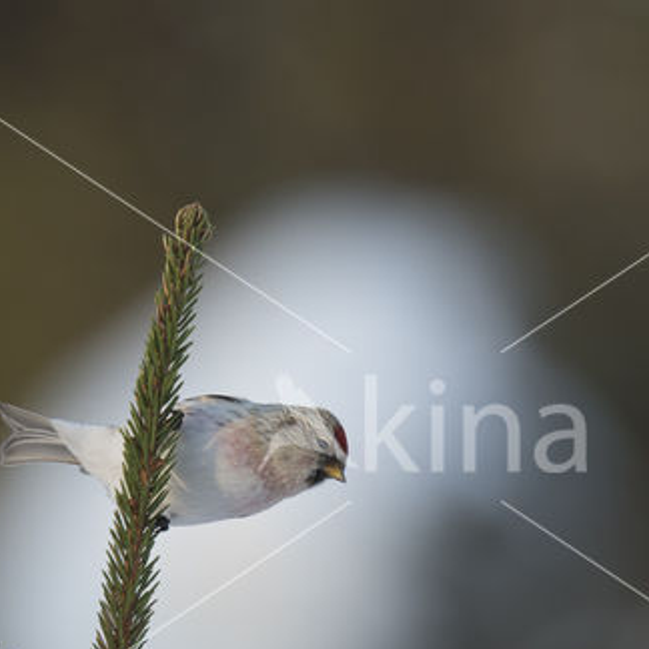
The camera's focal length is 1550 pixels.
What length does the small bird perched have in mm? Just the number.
125
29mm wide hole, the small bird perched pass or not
no
